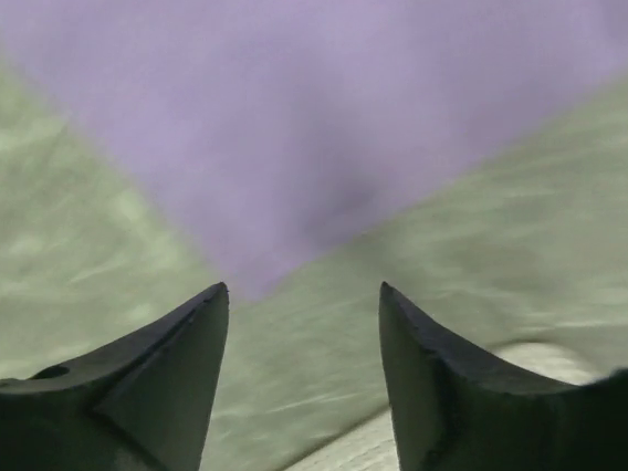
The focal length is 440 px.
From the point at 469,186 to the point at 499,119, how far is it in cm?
3.7

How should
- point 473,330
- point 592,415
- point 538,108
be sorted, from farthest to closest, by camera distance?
1. point 473,330
2. point 538,108
3. point 592,415

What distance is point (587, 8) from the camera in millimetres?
189

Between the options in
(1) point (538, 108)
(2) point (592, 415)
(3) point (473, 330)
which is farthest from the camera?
(3) point (473, 330)

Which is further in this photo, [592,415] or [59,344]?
[59,344]

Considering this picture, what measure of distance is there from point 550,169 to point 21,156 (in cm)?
25.9

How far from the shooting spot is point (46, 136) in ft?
0.609

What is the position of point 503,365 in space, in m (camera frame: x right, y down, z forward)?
(0.036, 0.025, 0.081)

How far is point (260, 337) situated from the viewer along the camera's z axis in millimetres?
270

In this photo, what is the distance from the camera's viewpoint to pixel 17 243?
0.211 meters

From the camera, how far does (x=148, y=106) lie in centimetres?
18.5

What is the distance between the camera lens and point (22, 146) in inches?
7.35

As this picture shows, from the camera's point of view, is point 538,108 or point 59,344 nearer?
point 538,108

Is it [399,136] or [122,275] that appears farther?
[122,275]

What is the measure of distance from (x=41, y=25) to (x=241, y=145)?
87 millimetres

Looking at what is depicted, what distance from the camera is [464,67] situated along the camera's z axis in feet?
0.643

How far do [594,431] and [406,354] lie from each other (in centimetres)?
6.4

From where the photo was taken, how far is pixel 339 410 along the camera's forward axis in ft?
1.068

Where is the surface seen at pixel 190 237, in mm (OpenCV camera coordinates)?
(-63, 1, 224)

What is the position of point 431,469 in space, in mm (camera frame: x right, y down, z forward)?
(22, 43, 79)

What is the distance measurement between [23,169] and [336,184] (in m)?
0.143

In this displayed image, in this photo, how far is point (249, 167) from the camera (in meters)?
0.207

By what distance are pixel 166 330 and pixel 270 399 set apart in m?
0.225
